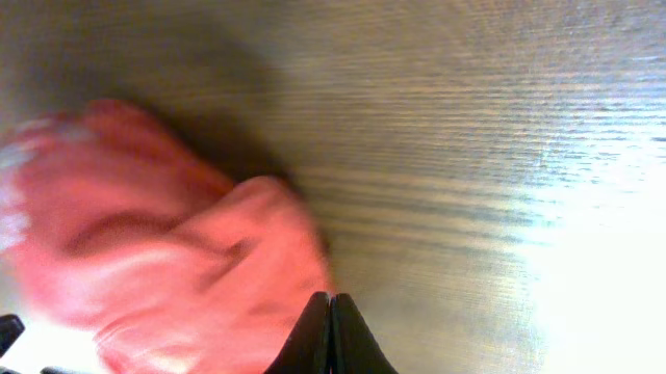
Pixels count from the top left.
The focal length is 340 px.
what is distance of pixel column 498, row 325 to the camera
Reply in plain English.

Depth: 0.163 metres.

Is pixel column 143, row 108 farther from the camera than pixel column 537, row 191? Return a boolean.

True

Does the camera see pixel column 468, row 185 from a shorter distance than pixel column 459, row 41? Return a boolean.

False

